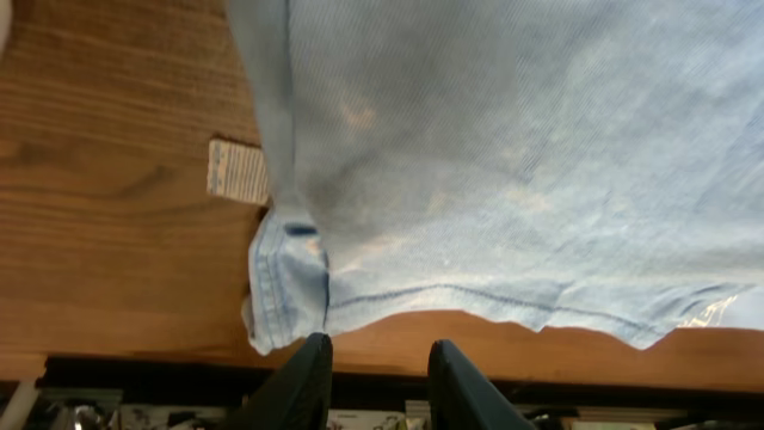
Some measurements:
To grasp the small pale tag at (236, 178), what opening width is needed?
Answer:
~2.0 centimeters.
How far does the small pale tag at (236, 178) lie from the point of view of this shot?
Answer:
~13.6 centimeters.
